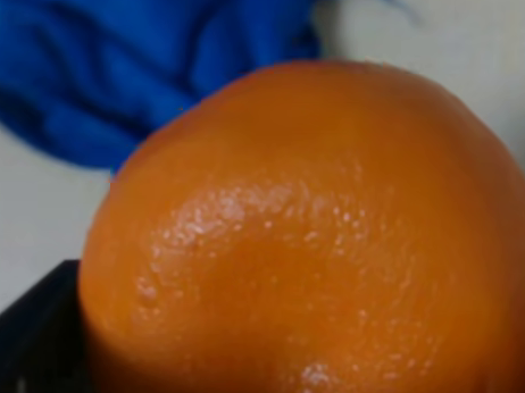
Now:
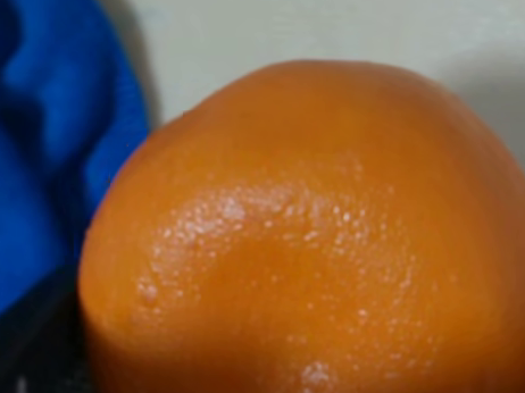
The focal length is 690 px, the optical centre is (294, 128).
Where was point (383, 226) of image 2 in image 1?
moved
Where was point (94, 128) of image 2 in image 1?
out of view
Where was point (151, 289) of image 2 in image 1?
moved
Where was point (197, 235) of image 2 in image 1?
moved
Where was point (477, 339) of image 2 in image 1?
moved
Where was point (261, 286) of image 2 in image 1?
moved
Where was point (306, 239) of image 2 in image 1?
moved
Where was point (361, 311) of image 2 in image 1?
moved
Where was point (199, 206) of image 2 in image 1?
moved
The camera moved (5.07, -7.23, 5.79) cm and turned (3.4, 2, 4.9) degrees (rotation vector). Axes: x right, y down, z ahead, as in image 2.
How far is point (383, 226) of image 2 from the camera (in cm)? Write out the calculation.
In image 1: it moved, so can't triangulate
Depth ≈ 7.8 cm
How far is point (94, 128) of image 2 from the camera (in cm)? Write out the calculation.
In image 1: out of view, so can't triangulate
Depth ≈ 18.5 cm
